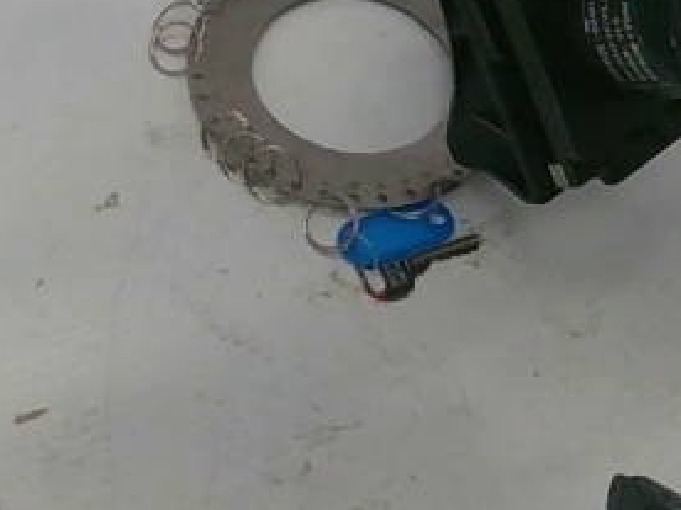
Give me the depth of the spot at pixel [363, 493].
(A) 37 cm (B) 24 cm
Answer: A
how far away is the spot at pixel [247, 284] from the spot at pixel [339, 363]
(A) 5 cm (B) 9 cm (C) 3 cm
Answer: A
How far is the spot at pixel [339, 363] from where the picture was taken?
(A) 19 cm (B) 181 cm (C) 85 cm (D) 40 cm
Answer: D
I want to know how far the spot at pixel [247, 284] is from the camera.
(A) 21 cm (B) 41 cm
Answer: B
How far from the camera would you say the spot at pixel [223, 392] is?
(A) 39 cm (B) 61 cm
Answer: A
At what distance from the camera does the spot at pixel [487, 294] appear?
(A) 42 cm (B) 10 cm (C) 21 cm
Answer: A
